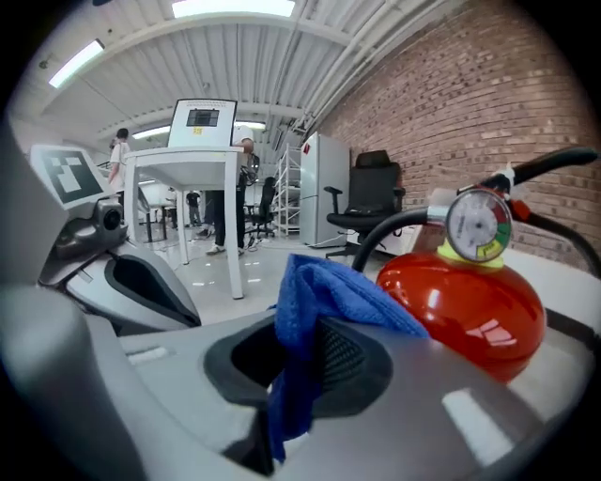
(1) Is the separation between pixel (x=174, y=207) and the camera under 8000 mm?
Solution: Yes.
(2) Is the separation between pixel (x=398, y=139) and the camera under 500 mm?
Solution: No.
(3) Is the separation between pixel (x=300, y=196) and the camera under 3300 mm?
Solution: Yes.
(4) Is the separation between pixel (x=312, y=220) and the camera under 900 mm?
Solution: No.
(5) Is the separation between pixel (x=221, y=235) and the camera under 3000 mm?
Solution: Yes.
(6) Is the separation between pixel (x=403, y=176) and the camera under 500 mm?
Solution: No.
